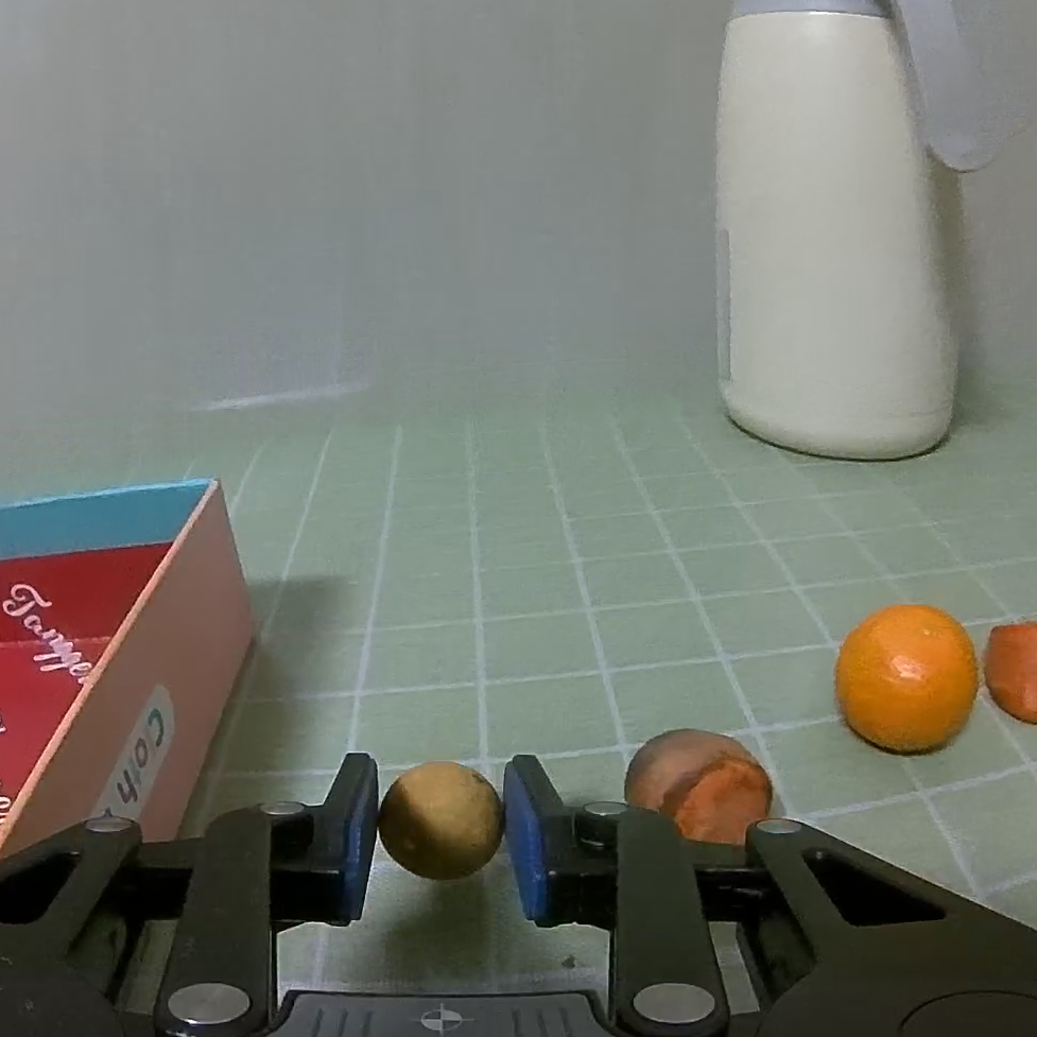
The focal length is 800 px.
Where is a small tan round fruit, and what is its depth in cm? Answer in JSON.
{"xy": [439, 821], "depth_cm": 13.2}
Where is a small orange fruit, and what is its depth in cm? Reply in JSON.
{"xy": [905, 676], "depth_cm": 16.8}
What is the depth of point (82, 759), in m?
0.145
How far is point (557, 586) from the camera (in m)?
0.275
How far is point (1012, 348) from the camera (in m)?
0.418
